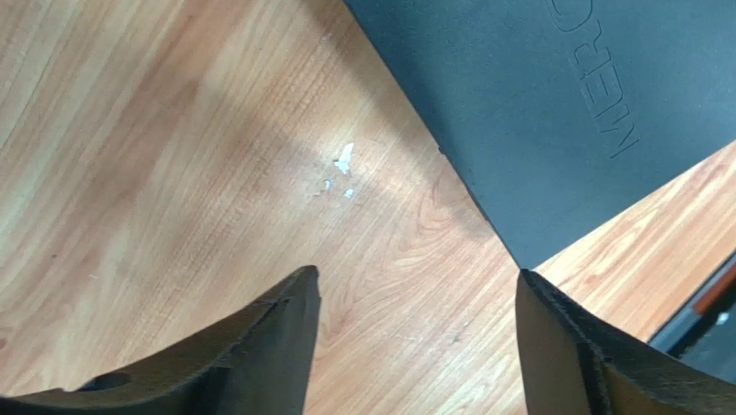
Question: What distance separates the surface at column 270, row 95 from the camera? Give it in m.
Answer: 0.158

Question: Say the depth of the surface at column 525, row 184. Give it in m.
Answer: 0.167

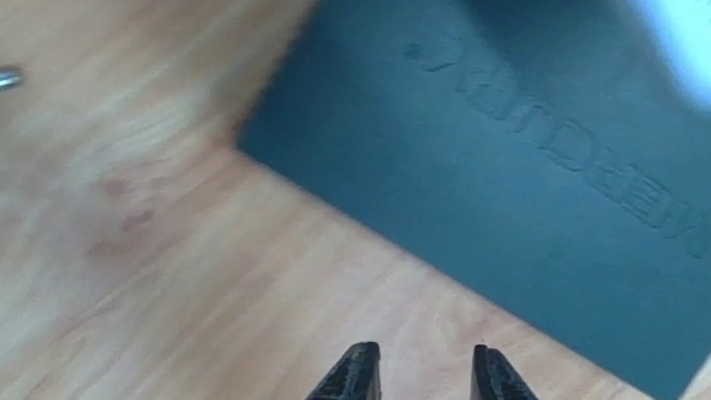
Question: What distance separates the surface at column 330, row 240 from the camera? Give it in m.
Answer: 0.253

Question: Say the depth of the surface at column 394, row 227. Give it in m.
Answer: 0.233

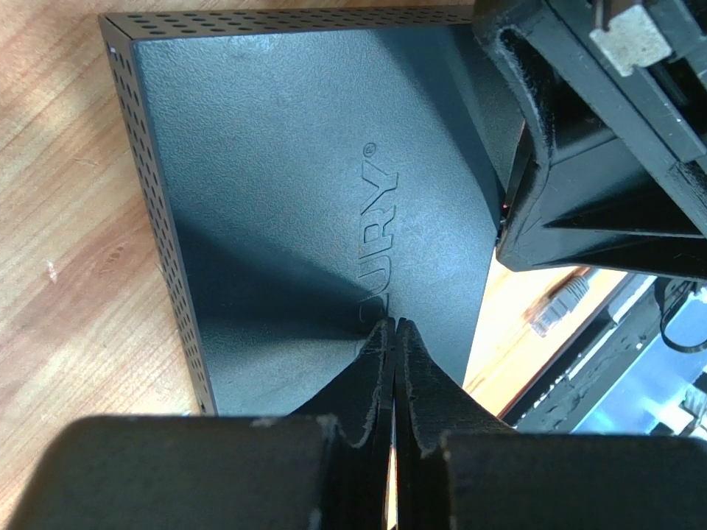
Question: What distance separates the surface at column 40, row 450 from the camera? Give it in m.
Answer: 0.134

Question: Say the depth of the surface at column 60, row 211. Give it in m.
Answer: 0.106

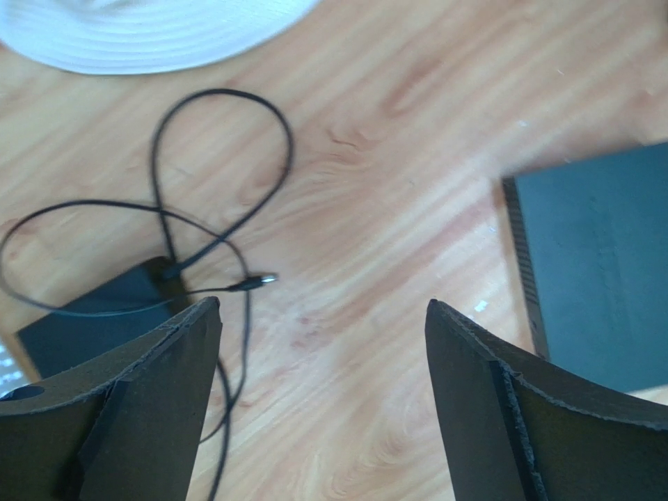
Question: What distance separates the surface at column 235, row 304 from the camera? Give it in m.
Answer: 0.325

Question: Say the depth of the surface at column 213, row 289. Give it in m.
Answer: 0.323

